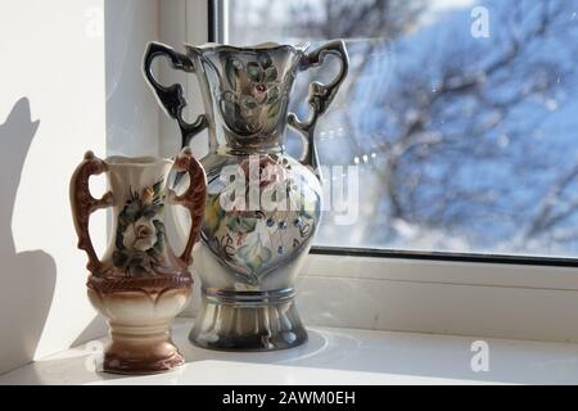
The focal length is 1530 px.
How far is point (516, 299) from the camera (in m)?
1.375
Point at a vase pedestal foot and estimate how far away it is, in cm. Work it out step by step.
Pixel: (248, 321)
Edges: (195, 321), (299, 320)
Apparent size = √((299 − 195)² + (321 − 320)²) = 104 px
True size ≈ 9.0 cm
Depth = focal length × true size / apparent size = 1530 × 9.0 / 104 = 132.4 cm
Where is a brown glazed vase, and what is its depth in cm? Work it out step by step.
Pixel: (138, 254)
Edges: (138, 159), (140, 373)
Apparent size = √((140 − 138)² + (373 − 159)²) = 214 px
True size ≈ 17.4 cm
Depth = focal length × true size / apparent size = 1530 × 17.4 / 214 = 124.4 cm
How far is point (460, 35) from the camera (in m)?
1.396
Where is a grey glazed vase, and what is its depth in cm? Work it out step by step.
Pixel: (252, 186)
Edges: (249, 48), (254, 348)
Apparent size = √((254 − 249)² + (348 − 48)²) = 300 px
True size ≈ 25.8 cm
Depth = focal length × true size / apparent size = 1530 × 25.8 / 300 = 131.6 cm
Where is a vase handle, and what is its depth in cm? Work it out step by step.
Pixel: (319, 96)
Edges: (302, 162), (334, 40)
Apparent size = √((334 − 302)² + (162 − 40)²) = 126 px
True size ≈ 11.1 cm
Depth = focal length × true size / apparent size = 1530 × 11.1 / 126 = 134.8 cm
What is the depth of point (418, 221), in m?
1.425
